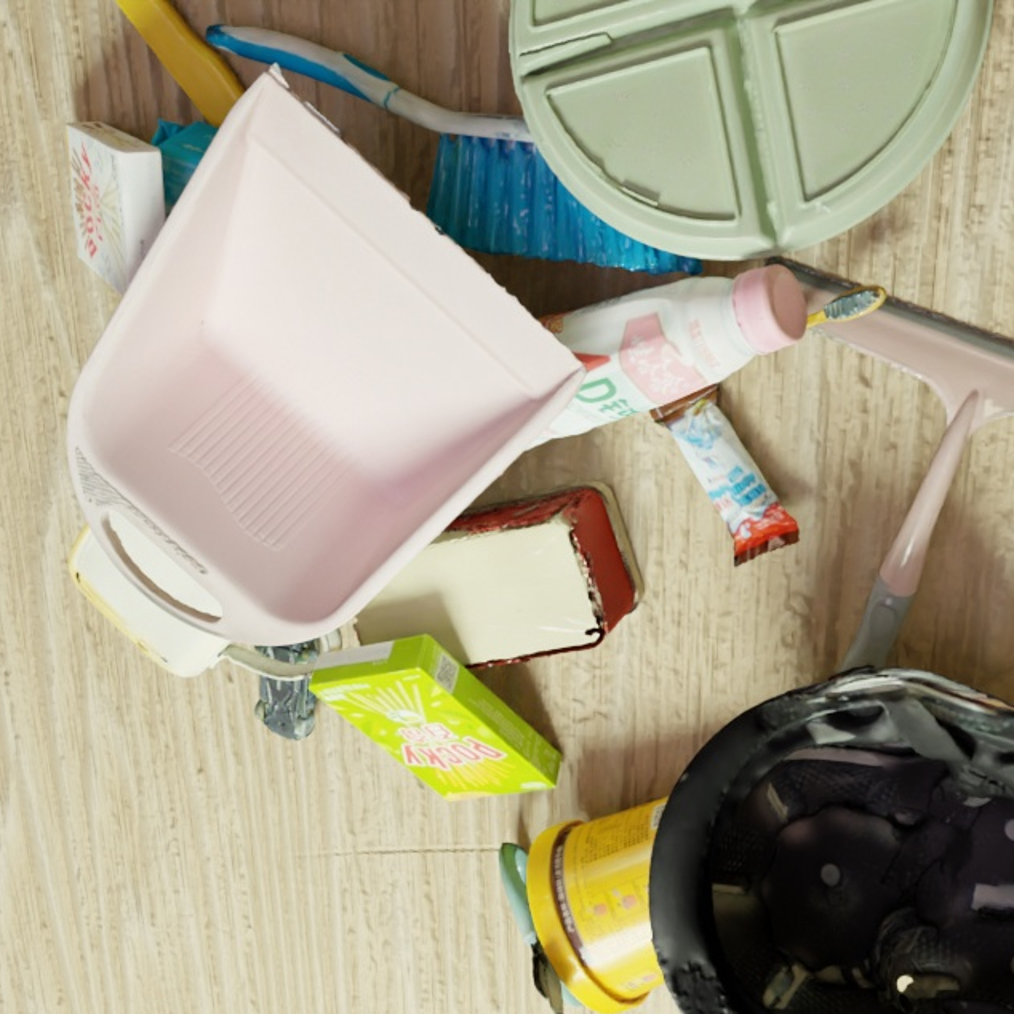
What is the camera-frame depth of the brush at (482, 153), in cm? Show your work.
Opposite edges: (205, 35), (699, 268)
True size parallel to the image plane ≈ 29.8 cm
Size in the image = √((699 − 205)² + (268 − 35)²) = 546 px
Focal length ≈ 1470 px
Depth = focal length × true size ÷ size in the image = 1470 × 29.8 ÷ 546 = 80.2 cm
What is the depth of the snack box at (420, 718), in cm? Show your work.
Opposite edges: (349, 649), (530, 791)
True size parallel to the image plane ≈ 14.2 cm
Size in the image = √((530 − 349)² + (791 − 649)²) = 230 px
Depth = focal length × true size ÷ size in the image = 1470 × 14.2 ÷ 230 = 90.8 cm
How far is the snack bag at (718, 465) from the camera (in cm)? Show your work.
Opposite edges: (685, 398), (770, 550)
True size parallel to the image plane ≈ 9.6 cm
Size in the image = √((770 − 685)² + (550 − 398)²) = 174 px
Depth = focal length × true size ÷ size in the image = 1470 × 9.6 ÷ 174 = 81.1 cm
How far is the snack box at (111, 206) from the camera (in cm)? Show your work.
Opposite edges: (110, 125), (123, 292)
True size parallel to the image plane ≈ 9.9 cm
Size in the image = √((123 − 110)² + (292 − 125)²) = 168 px
Depth = focal length × true size ÷ size in the image = 1470 × 9.9 ÷ 168 = 86.6 cm
